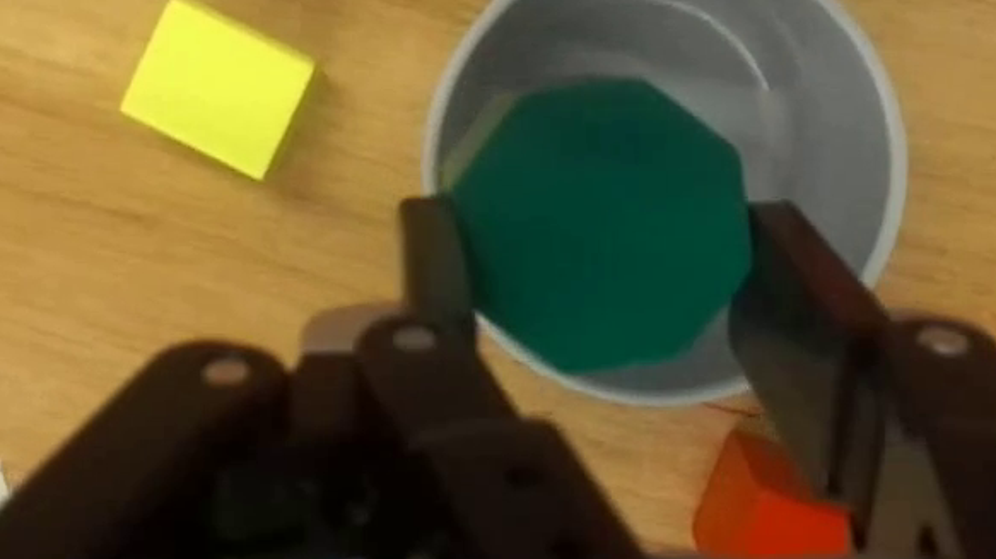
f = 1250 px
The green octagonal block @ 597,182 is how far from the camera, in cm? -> 15.8 cm
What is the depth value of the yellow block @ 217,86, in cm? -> 26.1 cm
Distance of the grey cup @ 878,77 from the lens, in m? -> 0.215 m
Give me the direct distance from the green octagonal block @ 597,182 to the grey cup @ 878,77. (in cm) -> 8.3 cm
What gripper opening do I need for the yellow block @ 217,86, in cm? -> 3.5 cm
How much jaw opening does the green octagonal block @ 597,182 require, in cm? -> 3.7 cm
